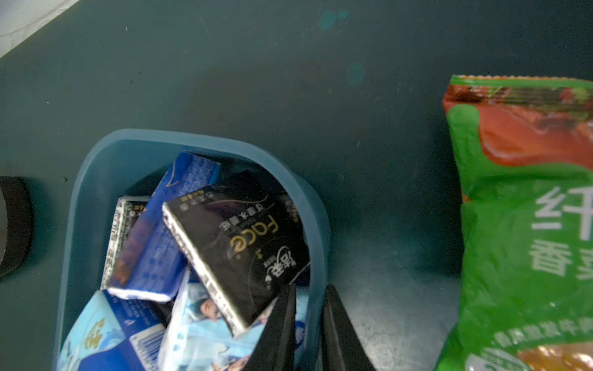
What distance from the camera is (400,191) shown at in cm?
13.2

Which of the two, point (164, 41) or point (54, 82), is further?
point (54, 82)

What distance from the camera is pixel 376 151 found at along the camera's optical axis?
13.8 centimetres

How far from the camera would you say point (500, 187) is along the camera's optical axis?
0.278 feet

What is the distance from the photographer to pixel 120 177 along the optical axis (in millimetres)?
135

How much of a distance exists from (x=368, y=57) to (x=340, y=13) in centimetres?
3.9

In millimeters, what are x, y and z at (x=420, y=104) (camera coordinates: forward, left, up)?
(130, -76, 46)

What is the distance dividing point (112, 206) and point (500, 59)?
254 mm

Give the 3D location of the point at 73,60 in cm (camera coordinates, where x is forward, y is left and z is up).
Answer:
(25.7, 27.9, 14.1)

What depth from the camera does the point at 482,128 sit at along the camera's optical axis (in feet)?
0.289

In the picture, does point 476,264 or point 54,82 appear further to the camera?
point 54,82

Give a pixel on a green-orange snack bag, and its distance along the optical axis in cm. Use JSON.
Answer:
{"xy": [526, 225], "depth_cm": 7.6}

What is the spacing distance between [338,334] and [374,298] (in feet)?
0.266

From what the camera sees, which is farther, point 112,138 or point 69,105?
point 69,105

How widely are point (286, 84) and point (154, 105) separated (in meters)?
0.137

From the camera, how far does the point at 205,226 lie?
0.307ft

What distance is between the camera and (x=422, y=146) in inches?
5.08

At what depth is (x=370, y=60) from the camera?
14.1cm
